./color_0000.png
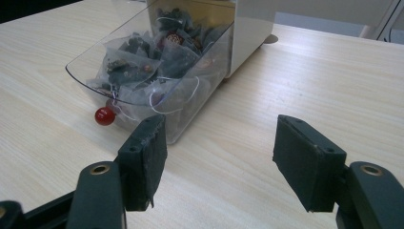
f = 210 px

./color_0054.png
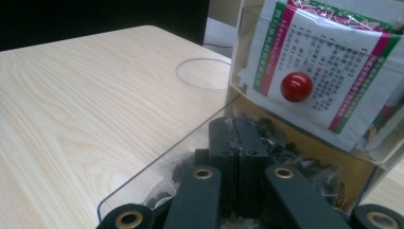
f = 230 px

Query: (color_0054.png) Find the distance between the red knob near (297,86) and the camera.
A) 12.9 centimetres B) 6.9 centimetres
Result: A
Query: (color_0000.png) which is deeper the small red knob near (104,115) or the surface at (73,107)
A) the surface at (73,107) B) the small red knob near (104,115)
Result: A
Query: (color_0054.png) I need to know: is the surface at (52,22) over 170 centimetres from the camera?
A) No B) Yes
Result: A
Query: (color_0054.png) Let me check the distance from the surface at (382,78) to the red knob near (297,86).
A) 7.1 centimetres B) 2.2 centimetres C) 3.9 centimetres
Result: C
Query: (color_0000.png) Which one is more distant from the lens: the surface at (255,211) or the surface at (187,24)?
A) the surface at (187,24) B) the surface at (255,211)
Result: A
